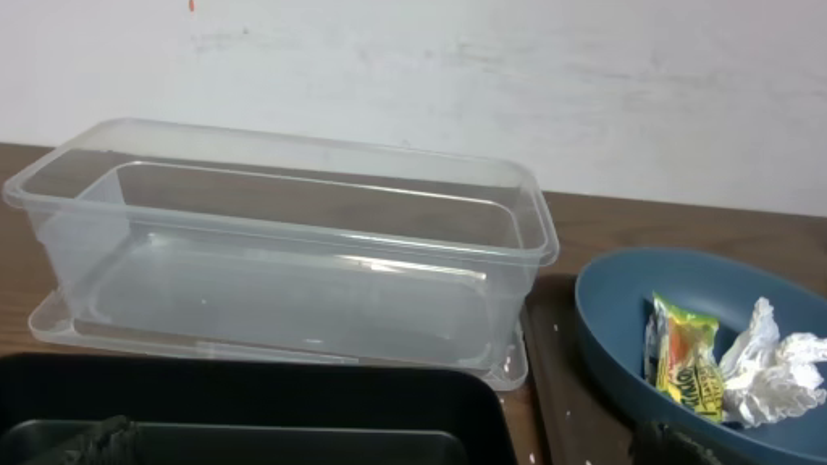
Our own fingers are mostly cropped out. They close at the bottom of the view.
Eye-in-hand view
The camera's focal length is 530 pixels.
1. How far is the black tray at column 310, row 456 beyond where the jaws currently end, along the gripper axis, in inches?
5 in.
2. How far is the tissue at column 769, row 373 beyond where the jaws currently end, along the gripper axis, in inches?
7 in.
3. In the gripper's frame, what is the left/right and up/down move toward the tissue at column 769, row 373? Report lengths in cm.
23 cm right and 13 cm down.
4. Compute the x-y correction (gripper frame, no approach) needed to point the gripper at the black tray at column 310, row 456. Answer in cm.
4 cm left and 14 cm down.
